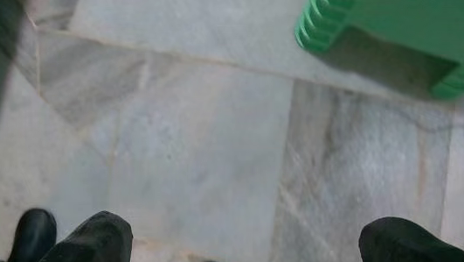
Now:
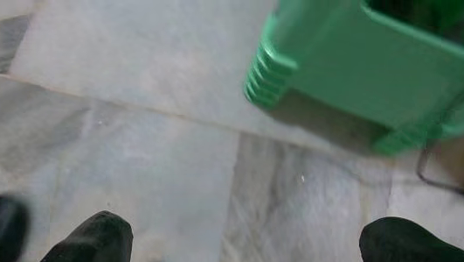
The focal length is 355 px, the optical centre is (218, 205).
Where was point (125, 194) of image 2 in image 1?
[182, 143]
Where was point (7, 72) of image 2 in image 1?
[67, 29]
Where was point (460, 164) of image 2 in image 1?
out of view
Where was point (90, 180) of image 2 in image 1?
[148, 130]
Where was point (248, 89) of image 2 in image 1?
[301, 34]
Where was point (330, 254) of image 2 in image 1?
[388, 200]
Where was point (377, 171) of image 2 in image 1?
[435, 115]
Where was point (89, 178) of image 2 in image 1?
[147, 128]
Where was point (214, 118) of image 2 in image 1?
[267, 66]
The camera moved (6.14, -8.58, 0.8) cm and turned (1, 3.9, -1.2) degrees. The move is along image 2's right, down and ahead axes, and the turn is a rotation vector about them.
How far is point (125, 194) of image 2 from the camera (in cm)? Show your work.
Match in image 1: (182, 143)
Lens distortion: small
Without the rotation = (182, 143) rotated by (-1, -3.9, 1.2) degrees = (159, 148)
Shift in y = 148 − 194 = -46 px
Pixels from centre = 148 − 205 = -57 px
Depth = (focal length × move down − pixels from centre × move ahead) / shift = (355 × (-8.58) − (-57) × 0.8) / (-46) = (-3045.9 − (-45.6)) / (-46) = -3000.3 / (-46) = 65.2 cm
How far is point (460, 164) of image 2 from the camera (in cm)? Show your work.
Match in image 1: out of view, so can't triangulate
Estimated depth ≈ 73.6 cm
